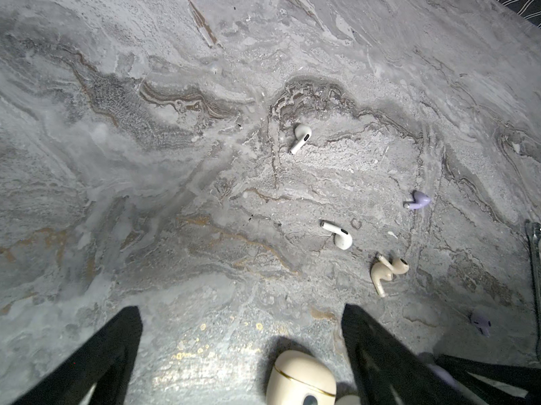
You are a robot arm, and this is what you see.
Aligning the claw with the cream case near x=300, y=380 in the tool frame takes 1.7 inches right and 4.0 inches down.
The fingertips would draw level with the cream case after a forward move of 1.1 inches.
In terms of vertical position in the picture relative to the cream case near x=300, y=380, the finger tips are further up.
